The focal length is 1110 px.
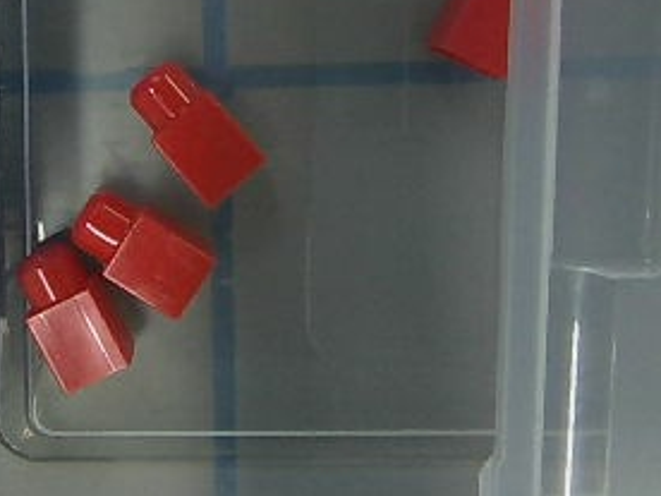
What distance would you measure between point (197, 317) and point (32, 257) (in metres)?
0.08

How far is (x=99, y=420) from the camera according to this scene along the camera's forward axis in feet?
1.61

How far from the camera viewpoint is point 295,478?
20.08 inches

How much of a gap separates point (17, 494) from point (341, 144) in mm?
212

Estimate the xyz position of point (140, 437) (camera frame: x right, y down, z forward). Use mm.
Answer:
(-85, 84, 495)

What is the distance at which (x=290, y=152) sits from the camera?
1.572 ft

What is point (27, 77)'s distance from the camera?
1.495 feet

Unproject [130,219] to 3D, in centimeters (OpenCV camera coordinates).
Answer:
(-8.1, -1.1, 44.5)

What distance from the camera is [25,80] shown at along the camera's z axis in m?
0.46

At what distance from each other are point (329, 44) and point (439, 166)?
7.1cm

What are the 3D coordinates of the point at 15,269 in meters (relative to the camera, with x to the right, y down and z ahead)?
(-0.136, 0.010, 0.471)

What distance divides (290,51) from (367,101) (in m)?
0.04

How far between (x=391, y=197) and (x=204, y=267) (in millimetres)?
92

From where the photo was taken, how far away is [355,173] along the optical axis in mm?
485

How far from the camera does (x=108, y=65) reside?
46.0 cm

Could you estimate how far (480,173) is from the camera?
49.2 cm

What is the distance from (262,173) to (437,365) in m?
0.12

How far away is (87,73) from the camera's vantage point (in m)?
0.46
